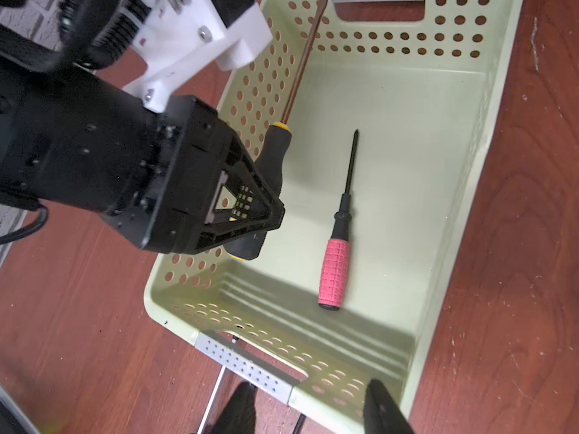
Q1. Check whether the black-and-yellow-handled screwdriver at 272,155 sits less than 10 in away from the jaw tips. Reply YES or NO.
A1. YES.

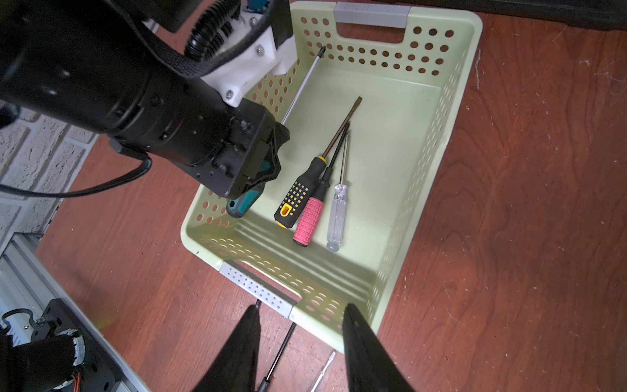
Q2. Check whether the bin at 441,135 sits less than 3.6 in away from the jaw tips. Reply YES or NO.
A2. NO.

